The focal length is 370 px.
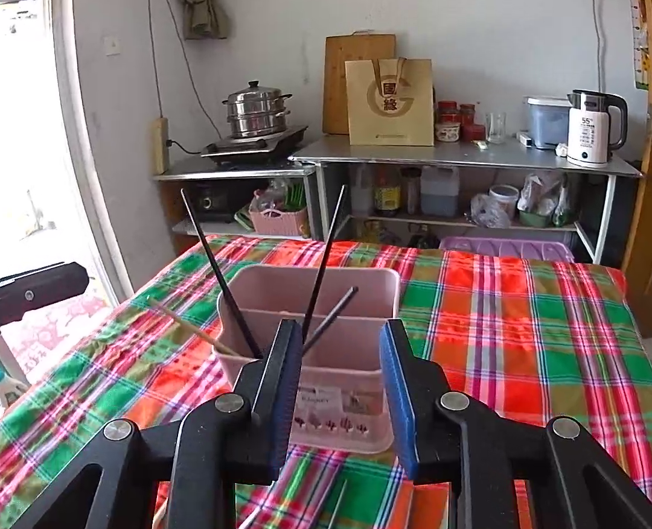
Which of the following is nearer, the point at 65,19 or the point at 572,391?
the point at 572,391

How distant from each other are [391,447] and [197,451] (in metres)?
0.293

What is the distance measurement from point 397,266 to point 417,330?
147 millimetres

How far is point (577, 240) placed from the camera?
125.4cm

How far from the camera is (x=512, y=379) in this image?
1.151 ft

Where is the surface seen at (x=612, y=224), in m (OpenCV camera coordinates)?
(0.985, -0.121, 0.997)

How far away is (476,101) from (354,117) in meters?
0.537

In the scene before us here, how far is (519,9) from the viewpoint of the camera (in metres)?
1.073

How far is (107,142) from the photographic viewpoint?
3.905 feet

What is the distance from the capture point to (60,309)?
1.744 m

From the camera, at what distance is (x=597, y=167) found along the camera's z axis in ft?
2.902

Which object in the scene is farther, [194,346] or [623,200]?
[623,200]

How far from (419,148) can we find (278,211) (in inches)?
21.99

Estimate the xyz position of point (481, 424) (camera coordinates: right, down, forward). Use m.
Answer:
(0.033, 0.035, 0.070)

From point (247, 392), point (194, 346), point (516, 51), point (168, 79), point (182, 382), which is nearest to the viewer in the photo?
point (247, 392)

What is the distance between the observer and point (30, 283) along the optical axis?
0.146m

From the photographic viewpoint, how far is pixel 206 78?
158.7 cm

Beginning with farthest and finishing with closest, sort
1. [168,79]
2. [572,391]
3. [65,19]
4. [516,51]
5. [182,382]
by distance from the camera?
[168,79]
[516,51]
[65,19]
[182,382]
[572,391]

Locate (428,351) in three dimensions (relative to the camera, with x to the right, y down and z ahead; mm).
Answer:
(119, 103, 413)

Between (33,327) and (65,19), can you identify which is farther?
(33,327)

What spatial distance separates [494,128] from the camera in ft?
4.158

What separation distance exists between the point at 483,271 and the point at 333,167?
0.906 m

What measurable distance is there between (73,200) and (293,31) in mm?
1193
